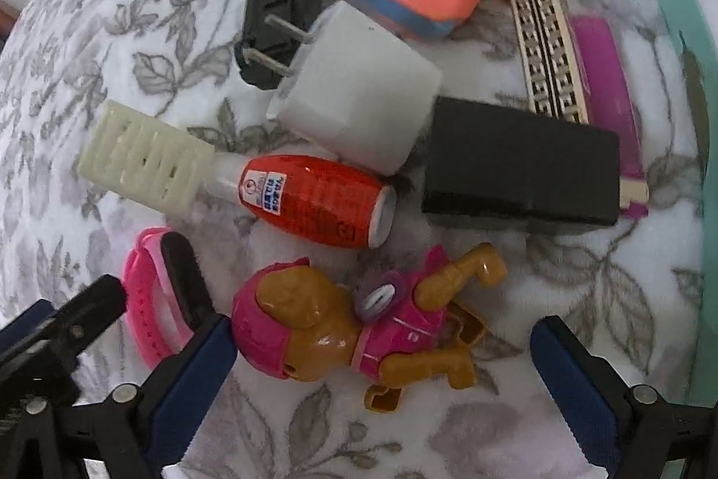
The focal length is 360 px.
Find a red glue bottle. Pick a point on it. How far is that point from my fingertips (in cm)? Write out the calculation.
Where the fingertips would meet: at (384, 311), depth ≈ 12.9 cm
Red glue bottle: at (323, 201), depth ≈ 12.7 cm
Ahead = object depth - fingertip depth = 12.7 - 12.9 = -0.2 cm
Right of the fingertips ≈ -2.1 cm
Down from the fingertips ≈ -4.0 cm
Total distance = sqrt(ahead^2 + right^2 + down^2) = sqrt((-0.2)^2 + (-2.1)^2 + (-4.0)^2) = 4.5 cm
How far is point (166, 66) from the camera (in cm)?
20.6
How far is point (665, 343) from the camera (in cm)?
11.9
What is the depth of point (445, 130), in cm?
10.9
